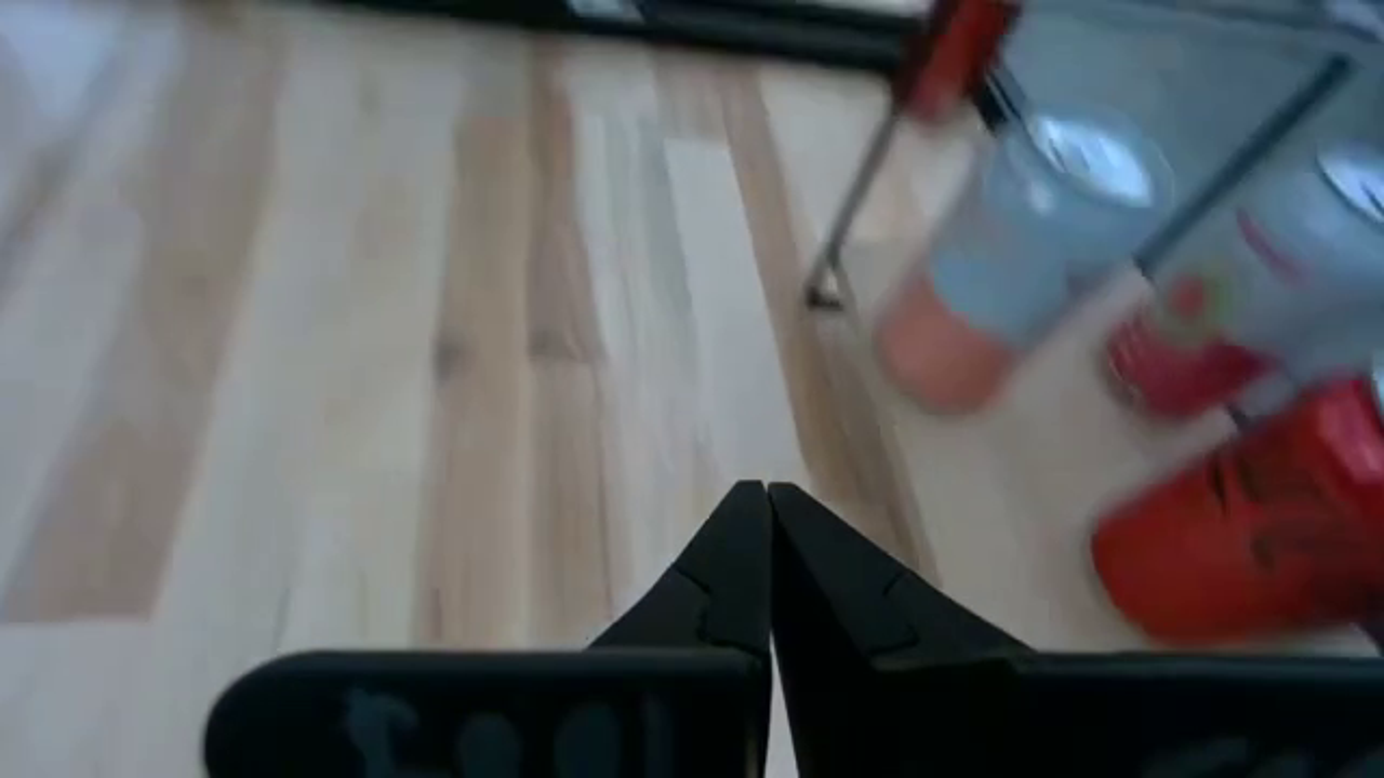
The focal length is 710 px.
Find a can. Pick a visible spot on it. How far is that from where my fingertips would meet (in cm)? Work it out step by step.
Where the fingertips would meet: at (767, 512), depth ≈ 10.9 cm
Can: at (1285, 269), depth ≈ 27.3 cm
Ahead = object depth - fingertip depth = 27.3 - 10.9 = 16.4 cm
Right of the fingertips ≈ 21.9 cm
Down from the fingertips ≈ -6.7 cm
Total distance = √(ahead² + right² + down²) = √(16.4² + 21.9² + (-6.7)²) = 28.2 cm
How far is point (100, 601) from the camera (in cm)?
24.8
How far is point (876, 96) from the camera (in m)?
0.548
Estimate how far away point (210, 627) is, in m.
0.251
